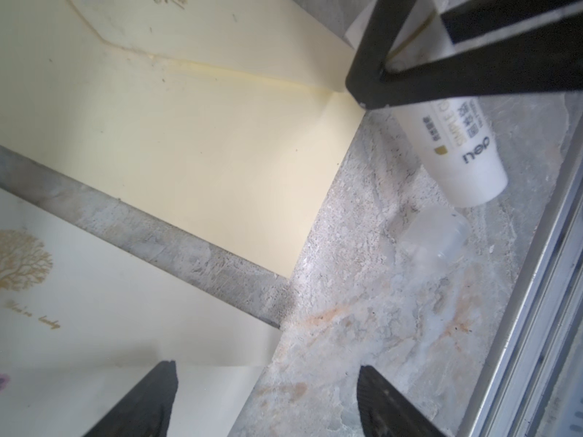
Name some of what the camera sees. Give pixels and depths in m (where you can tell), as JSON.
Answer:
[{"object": "cream envelope", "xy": [195, 151], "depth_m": 0.107}, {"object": "white letter", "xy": [43, 302], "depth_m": 0.092}, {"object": "clear plastic cap", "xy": [437, 234]}, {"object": "glue stick", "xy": [460, 151], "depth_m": 0.110}]

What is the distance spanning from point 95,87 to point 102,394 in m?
0.126

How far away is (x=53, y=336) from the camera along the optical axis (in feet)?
0.307

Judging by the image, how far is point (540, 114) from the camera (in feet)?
0.605

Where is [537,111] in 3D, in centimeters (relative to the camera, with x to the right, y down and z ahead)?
(16.1, -6.5, 18.3)

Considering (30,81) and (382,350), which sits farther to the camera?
(382,350)

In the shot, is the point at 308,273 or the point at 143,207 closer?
the point at 143,207

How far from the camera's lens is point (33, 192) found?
8.9 centimetres

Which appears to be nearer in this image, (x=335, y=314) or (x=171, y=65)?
(x=171, y=65)

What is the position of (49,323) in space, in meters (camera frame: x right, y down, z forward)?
(-0.104, 0.042, 0.093)

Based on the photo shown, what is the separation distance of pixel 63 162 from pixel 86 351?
3.04 inches

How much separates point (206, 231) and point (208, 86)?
6.0 cm

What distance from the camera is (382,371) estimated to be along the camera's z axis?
0.156m

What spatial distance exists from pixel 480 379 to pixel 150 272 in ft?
0.763

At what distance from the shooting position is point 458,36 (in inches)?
4.02

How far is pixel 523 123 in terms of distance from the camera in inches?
7.07

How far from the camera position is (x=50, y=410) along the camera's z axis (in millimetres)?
94

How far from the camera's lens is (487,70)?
0.236ft
